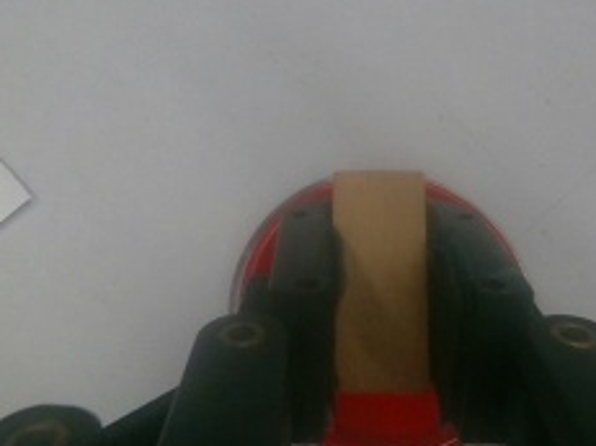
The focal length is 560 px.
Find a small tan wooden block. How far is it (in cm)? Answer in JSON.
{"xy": [380, 199], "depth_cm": 10.2}
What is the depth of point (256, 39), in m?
0.188
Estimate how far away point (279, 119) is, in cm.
17.8
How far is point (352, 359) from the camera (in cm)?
9.6
